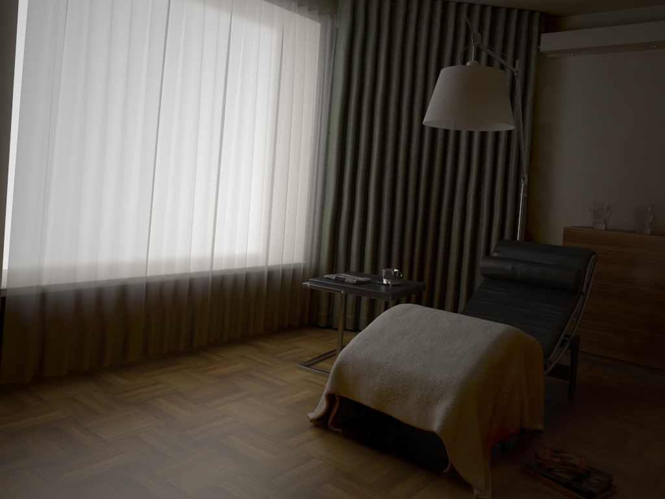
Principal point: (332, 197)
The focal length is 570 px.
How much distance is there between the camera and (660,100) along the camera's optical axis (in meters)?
3.96

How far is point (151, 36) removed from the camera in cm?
306

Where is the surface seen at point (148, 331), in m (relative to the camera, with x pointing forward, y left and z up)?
(3.19, 1.03, -0.74)

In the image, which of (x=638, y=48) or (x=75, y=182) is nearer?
(x=75, y=182)

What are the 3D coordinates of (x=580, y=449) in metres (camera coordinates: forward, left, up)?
(2.49, -1.08, -1.09)

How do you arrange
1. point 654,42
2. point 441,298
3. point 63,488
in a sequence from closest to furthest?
1. point 63,488
2. point 654,42
3. point 441,298

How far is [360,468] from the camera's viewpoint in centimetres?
219

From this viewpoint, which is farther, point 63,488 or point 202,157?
point 202,157

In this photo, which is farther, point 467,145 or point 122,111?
point 467,145

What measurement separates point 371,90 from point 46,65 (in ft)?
7.26

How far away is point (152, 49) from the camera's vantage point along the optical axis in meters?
3.06

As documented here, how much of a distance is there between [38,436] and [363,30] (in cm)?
317

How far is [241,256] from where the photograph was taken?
3.67 metres

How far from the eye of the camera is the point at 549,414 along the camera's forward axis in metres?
2.87

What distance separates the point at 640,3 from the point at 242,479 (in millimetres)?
3903

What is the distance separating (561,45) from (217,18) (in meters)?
2.47

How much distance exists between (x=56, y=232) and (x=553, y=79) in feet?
11.9

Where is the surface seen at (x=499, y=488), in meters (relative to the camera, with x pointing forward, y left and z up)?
(2.11, -0.61, -1.07)

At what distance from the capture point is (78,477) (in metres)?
1.97

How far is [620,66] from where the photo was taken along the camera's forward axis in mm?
4125

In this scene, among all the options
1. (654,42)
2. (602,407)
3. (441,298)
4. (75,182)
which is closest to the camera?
(75,182)

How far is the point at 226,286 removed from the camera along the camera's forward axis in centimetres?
359

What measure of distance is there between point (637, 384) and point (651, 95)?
1952mm
